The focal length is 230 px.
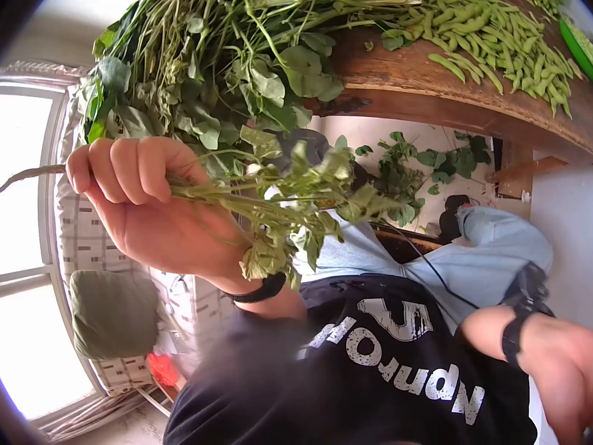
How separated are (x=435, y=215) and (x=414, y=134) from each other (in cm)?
39.2

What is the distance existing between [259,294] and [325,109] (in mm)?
325

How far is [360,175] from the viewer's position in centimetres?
100.3

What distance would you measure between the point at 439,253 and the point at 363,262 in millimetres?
214

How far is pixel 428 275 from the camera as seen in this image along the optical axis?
42.6cm

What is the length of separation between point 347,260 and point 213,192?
1.164ft

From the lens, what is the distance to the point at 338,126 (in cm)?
102.9

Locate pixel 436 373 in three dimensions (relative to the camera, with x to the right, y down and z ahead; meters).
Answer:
(0.142, 0.158, 0.163)

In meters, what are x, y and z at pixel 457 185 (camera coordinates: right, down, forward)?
(0.745, -0.174, 0.859)

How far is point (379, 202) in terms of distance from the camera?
8.94 inches

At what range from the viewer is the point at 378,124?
37.40 inches

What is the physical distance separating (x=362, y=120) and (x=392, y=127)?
0.493ft

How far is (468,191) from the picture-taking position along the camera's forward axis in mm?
832

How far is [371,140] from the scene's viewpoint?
96.5 centimetres

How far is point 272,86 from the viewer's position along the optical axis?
212 mm

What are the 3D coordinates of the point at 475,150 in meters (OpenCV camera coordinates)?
(0.846, -0.347, 0.791)

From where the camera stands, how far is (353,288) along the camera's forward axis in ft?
1.248
